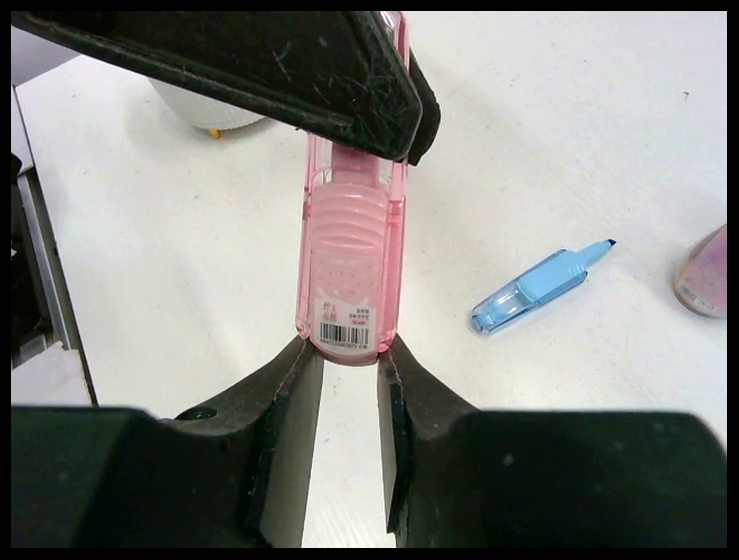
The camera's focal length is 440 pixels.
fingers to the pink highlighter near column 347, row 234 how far Roughly 0.045 m.
